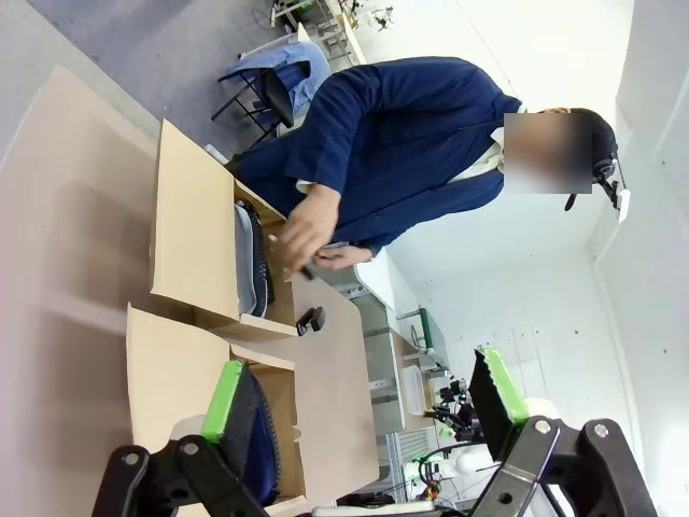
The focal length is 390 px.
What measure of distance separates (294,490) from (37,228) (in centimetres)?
54.5

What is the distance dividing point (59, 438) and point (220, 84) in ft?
7.97

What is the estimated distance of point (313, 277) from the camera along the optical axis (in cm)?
105.4

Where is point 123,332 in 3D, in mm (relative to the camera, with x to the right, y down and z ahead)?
(-278, 86, 433)

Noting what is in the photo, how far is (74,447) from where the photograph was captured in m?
0.31

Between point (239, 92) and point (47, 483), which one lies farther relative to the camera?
point (239, 92)

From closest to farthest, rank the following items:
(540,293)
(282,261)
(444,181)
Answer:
(282,261)
(444,181)
(540,293)

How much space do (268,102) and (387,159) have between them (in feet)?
5.30

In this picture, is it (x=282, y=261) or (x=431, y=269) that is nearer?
(x=282, y=261)

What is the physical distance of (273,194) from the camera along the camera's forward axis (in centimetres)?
89.2

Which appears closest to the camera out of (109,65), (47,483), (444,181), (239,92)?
(47,483)

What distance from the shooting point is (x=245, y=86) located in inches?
99.90

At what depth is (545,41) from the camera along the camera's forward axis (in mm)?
2567

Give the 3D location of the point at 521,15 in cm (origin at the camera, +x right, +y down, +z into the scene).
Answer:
(145.4, -203.7, 251.0)

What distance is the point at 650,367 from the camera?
2.49 metres

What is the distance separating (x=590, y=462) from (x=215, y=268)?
1.635 feet

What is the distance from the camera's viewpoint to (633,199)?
2698mm

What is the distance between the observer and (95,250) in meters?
0.42

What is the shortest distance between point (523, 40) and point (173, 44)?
265.9cm

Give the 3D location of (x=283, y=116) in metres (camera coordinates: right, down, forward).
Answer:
(-0.369, -0.898, 2.248)

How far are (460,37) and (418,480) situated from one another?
10.998ft

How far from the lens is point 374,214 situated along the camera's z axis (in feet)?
2.98

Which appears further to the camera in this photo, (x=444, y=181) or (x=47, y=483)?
(x=444, y=181)
